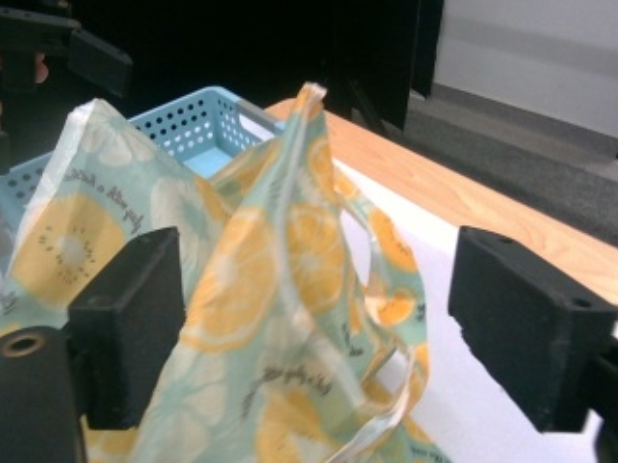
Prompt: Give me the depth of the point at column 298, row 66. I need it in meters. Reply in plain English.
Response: The camera sees the point at column 298, row 66 at a depth of 1.421 m.

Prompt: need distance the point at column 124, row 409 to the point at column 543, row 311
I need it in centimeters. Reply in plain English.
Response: Measured in 3D, the distance from the point at column 124, row 409 to the point at column 543, row 311 is 7.1 cm.

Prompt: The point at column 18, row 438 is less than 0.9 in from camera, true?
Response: No

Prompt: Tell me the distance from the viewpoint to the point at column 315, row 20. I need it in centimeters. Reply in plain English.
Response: The range from the camera to the point at column 315, row 20 is 137.2 cm.

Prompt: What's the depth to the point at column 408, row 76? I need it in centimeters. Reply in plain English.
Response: In this image, the depth of the point at column 408, row 76 is roughly 144.9 cm.

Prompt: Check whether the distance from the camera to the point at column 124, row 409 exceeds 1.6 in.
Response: Yes

